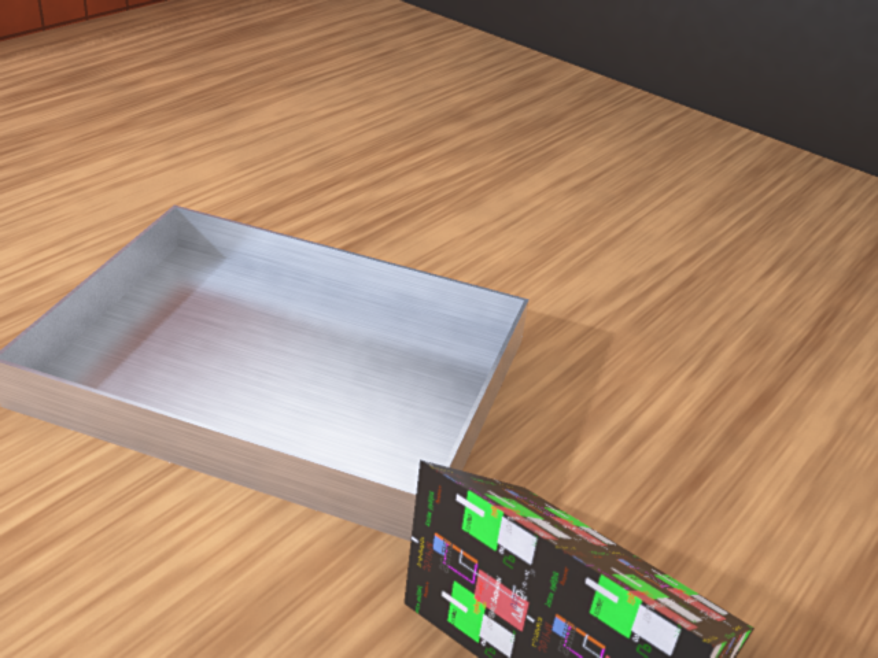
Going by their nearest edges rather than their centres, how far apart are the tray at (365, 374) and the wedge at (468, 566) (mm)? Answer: around 13 mm
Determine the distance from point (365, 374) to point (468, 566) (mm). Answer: around 190 mm
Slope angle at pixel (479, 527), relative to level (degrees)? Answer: around 90 deg
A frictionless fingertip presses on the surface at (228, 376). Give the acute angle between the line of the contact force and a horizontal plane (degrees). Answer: around 90 deg
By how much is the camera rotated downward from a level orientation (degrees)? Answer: around 37 deg
